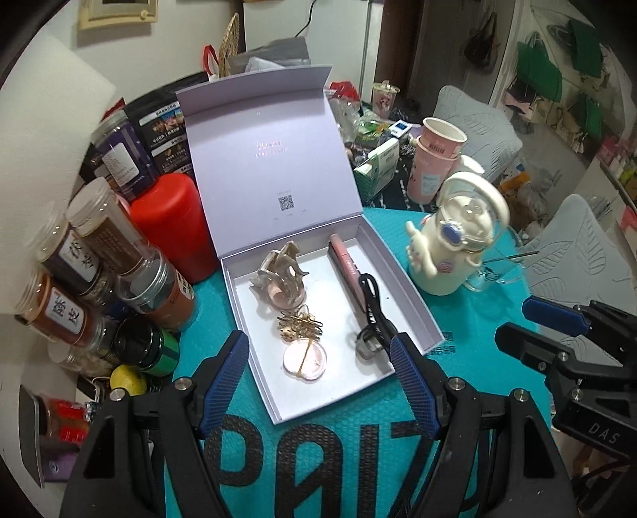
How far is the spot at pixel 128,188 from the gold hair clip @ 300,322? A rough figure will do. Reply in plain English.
Somewhere around 12 inches.

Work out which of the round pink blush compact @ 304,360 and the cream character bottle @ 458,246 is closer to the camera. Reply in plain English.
Looks like the cream character bottle.

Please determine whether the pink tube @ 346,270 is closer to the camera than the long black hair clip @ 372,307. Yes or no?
no

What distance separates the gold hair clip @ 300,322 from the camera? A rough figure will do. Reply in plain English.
Around 12 inches.

